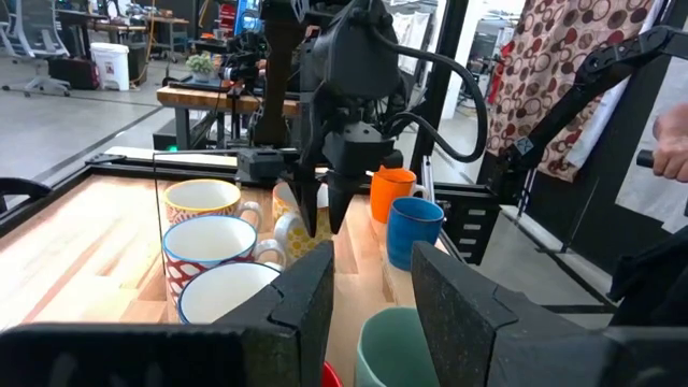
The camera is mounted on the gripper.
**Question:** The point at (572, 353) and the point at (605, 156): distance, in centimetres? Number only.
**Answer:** 280

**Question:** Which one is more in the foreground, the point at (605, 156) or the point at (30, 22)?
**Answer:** point at (605, 156)

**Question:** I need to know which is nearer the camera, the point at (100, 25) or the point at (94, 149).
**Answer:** point at (94, 149)

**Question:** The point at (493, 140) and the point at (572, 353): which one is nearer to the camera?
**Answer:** point at (572, 353)

